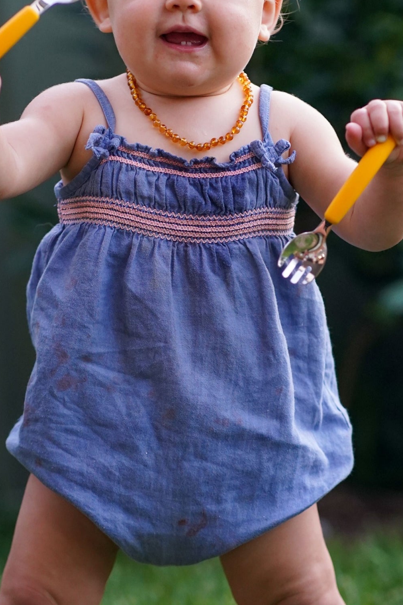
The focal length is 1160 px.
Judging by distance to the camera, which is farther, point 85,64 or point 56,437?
point 85,64

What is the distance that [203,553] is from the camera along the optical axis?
1.31 metres

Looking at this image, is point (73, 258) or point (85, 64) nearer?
point (73, 258)

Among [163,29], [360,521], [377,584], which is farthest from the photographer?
[360,521]

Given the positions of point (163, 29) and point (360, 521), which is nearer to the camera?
point (163, 29)

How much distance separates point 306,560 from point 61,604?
0.29 meters

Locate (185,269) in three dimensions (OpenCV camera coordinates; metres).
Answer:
(-0.02, -0.04, 1.30)

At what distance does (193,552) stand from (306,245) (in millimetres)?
378

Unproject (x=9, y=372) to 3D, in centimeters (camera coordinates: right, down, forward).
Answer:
(-54, 20, 325)

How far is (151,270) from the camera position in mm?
1289

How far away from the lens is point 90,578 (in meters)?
1.35

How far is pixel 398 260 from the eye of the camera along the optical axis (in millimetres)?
3000

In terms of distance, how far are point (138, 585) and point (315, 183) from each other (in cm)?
141

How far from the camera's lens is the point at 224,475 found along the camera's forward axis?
4.27ft

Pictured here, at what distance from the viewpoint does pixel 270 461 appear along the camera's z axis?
1.31 metres

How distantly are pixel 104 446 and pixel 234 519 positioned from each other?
0.17m

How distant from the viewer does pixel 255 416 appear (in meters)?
1.31

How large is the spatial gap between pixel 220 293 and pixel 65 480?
0.27m

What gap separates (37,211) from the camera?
2.97 metres

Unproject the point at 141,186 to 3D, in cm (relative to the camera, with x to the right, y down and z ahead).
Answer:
(-7, -13, 130)

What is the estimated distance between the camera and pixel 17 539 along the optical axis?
135 cm

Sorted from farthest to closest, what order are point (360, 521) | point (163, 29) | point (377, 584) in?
point (360, 521), point (377, 584), point (163, 29)

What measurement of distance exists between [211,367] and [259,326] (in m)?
0.07
